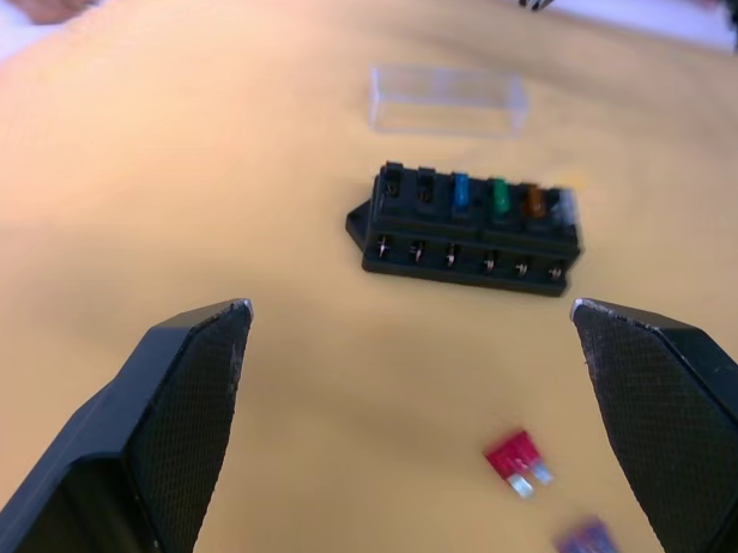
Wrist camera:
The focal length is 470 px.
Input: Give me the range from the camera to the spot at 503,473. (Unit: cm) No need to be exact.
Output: Approximately 16 cm.
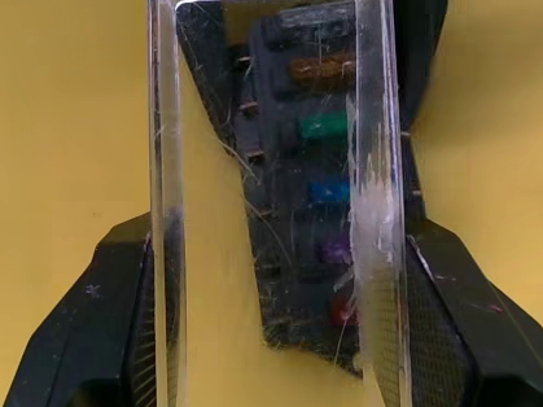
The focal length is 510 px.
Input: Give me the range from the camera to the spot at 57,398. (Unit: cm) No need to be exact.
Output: Approximately 6 cm.
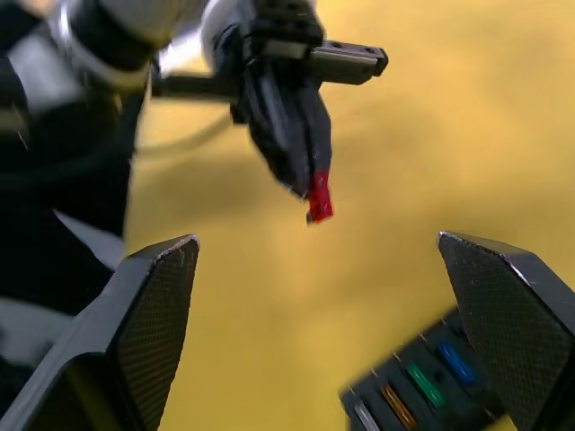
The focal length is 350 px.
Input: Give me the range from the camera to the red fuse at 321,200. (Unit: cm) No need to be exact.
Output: Approximately 14 cm.
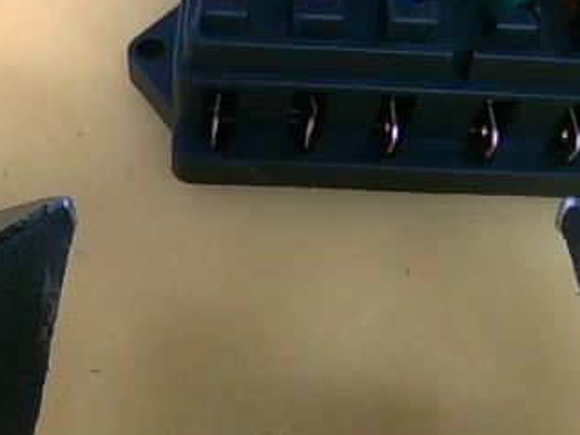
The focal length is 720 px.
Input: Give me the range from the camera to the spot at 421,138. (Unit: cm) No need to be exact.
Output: Approximately 14 cm.
